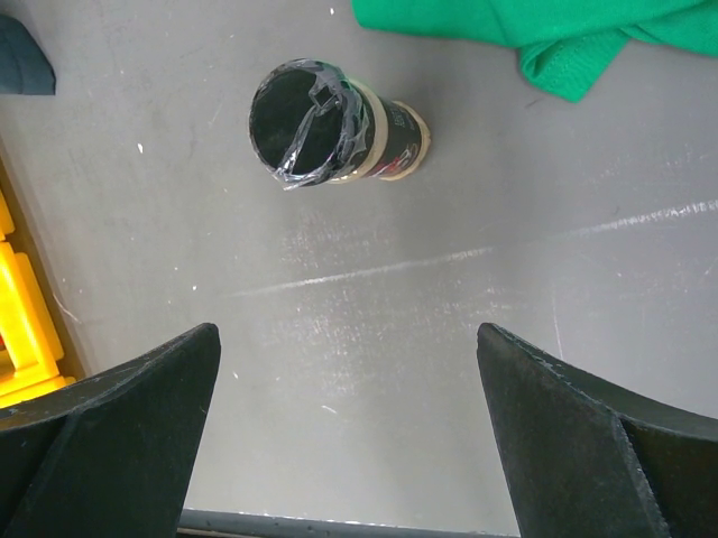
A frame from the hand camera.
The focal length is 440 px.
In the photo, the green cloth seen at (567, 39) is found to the right of the gripper.
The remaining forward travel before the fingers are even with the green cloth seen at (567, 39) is 11.9 cm.
